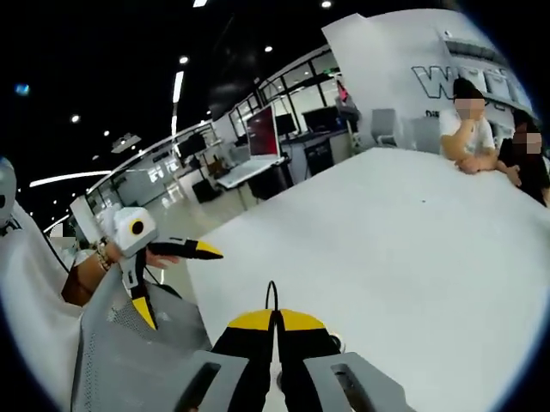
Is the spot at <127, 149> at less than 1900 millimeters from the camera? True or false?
false
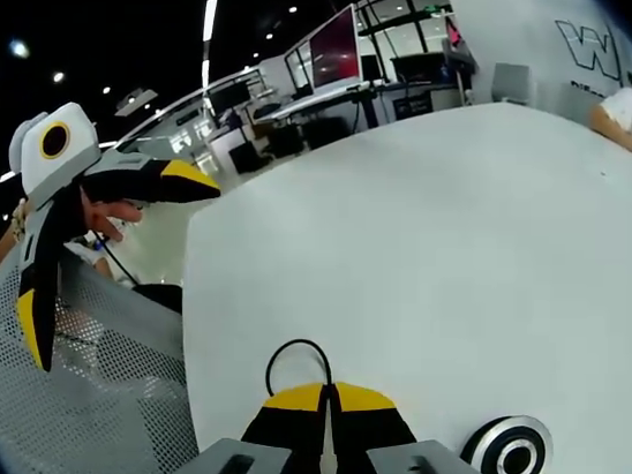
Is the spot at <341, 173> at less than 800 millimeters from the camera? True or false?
true
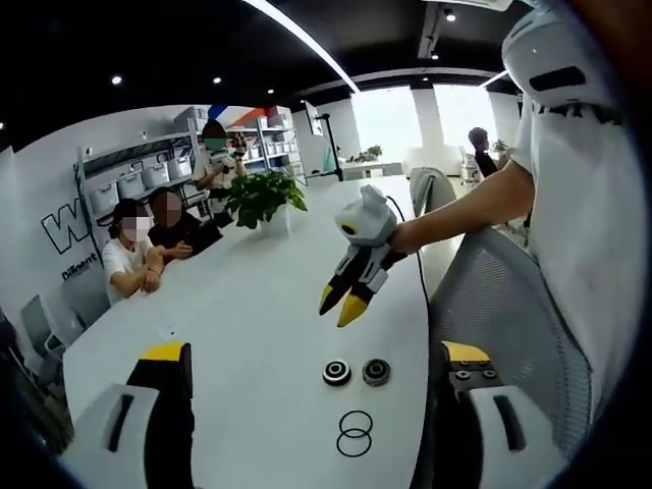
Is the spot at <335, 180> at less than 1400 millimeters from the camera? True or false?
false
